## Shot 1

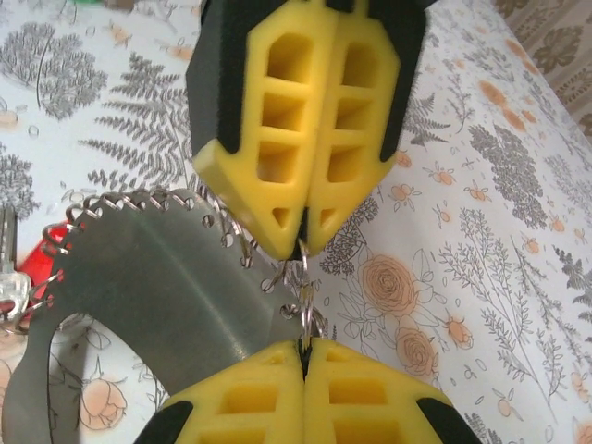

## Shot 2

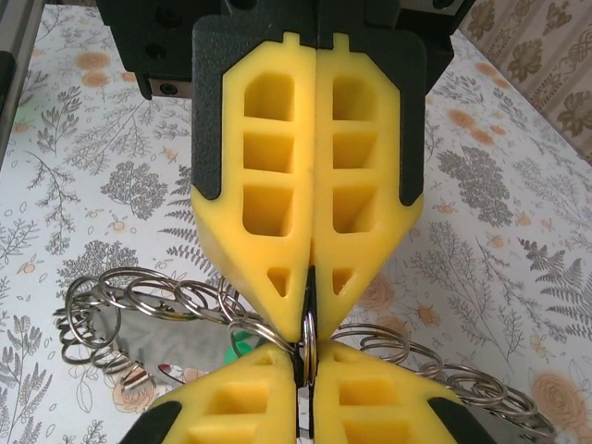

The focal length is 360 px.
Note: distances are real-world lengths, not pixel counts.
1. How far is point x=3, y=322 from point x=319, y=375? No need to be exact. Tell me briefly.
I'd say 285 millimetres.
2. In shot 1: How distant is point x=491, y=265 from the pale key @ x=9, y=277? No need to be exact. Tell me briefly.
Estimated: 294 millimetres.
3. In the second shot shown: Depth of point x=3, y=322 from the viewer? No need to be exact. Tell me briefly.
It's about 254 millimetres away.
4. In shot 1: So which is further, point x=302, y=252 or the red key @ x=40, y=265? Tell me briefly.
It would be the red key @ x=40, y=265.
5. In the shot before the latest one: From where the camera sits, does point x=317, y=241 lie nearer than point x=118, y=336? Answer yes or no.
Yes
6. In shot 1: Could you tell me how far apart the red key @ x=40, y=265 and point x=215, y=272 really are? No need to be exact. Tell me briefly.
Just about 81 millimetres.
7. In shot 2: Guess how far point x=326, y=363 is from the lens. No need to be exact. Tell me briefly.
I'd say 76 millimetres.
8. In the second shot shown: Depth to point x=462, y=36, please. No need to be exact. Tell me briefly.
Close to 686 millimetres.
